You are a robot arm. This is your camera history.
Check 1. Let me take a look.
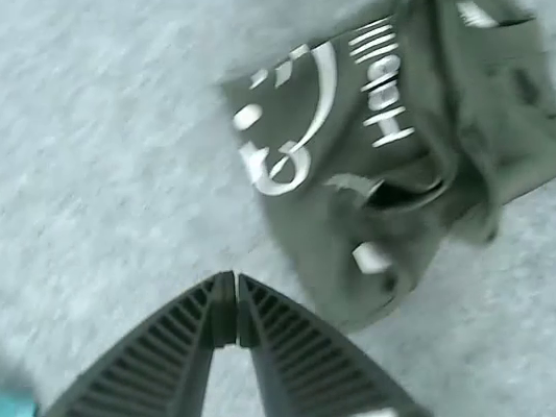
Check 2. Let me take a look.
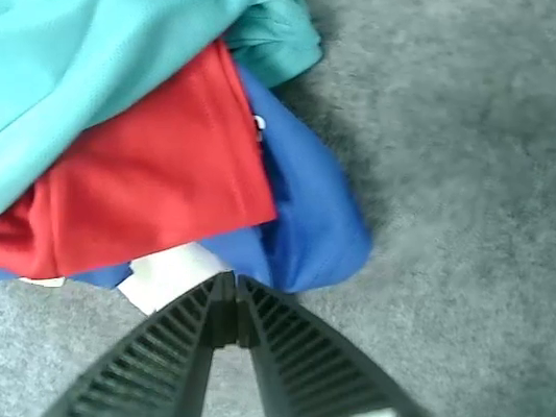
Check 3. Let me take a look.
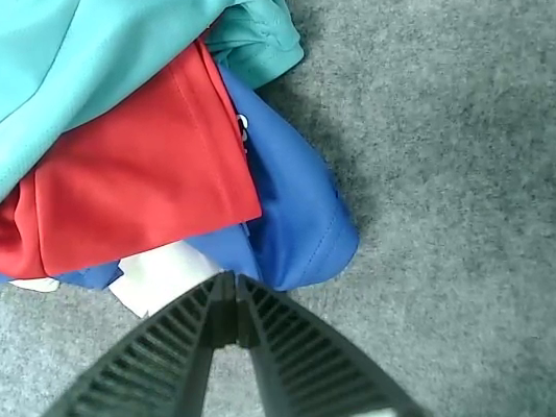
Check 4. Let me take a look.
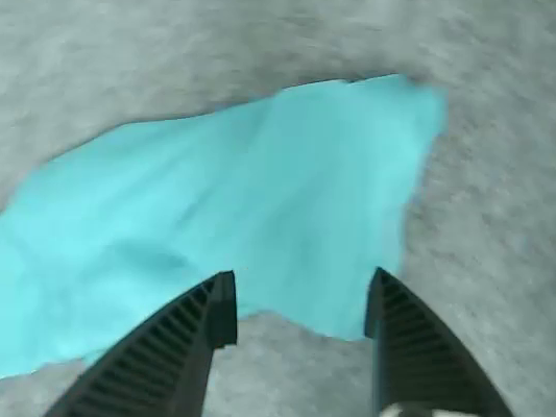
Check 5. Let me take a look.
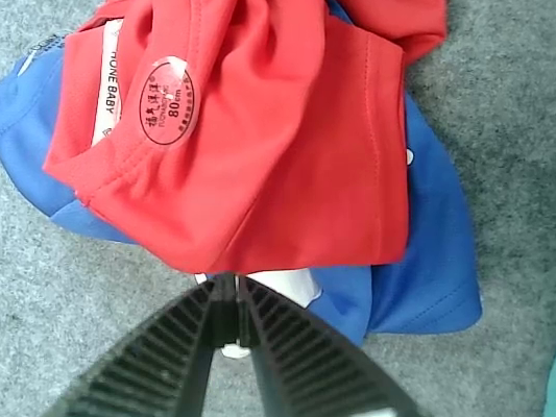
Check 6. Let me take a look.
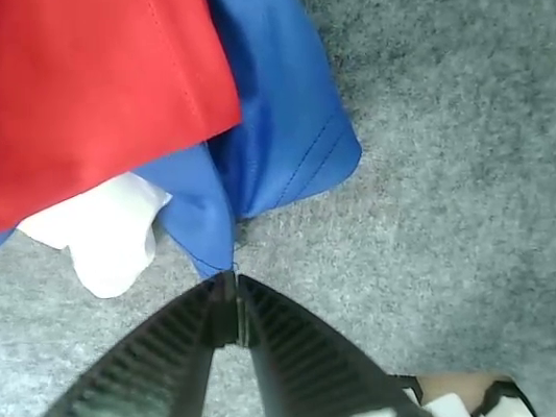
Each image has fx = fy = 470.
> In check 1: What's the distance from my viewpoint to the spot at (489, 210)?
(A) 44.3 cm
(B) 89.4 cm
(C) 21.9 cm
(C) 21.9 cm
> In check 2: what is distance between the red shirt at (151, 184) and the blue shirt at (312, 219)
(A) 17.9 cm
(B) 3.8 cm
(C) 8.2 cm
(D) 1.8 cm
(C) 8.2 cm
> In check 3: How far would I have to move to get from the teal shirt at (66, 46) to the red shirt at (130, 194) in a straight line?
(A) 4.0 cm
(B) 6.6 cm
(B) 6.6 cm
